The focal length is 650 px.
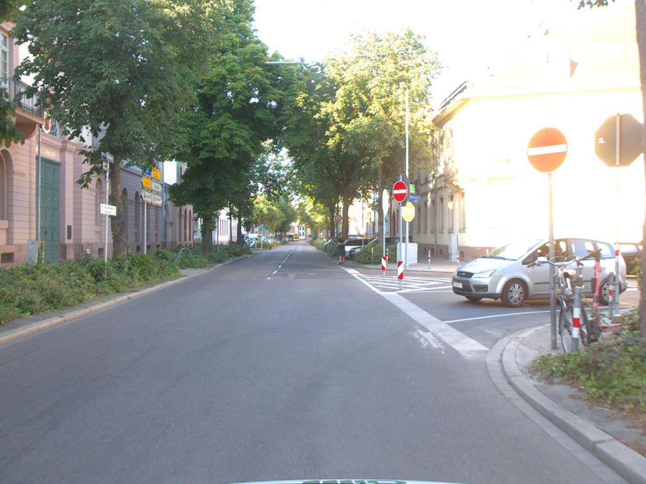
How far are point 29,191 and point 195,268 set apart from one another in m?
8.69

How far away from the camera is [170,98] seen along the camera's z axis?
22386mm

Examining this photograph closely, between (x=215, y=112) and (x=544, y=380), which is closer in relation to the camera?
(x=544, y=380)

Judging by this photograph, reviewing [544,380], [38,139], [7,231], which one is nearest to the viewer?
[544,380]

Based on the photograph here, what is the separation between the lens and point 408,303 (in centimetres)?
1462

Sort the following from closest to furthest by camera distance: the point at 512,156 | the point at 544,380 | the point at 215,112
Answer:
the point at 544,380, the point at 512,156, the point at 215,112

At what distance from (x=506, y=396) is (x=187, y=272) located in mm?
24036

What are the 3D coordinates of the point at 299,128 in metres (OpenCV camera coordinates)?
(-1.31, -5.99, 36.02)

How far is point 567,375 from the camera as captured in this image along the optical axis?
664 centimetres

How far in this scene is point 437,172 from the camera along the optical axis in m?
42.2

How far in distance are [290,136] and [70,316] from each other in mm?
24456

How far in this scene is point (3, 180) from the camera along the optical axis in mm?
24210

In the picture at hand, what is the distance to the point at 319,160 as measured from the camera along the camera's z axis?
44.2m

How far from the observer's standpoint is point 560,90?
32.4 meters

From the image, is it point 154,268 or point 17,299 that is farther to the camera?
point 154,268

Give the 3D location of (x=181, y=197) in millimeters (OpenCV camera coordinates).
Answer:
(-8140, -2422, 37434)

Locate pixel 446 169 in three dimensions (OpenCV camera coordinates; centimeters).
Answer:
(682, -383, 3592)

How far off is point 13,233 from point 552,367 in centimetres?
2237

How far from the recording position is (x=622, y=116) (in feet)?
104

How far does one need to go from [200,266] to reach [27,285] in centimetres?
1898

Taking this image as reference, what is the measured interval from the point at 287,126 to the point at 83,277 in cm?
2091

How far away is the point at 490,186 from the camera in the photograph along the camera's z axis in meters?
33.5

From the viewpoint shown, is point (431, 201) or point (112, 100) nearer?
point (112, 100)
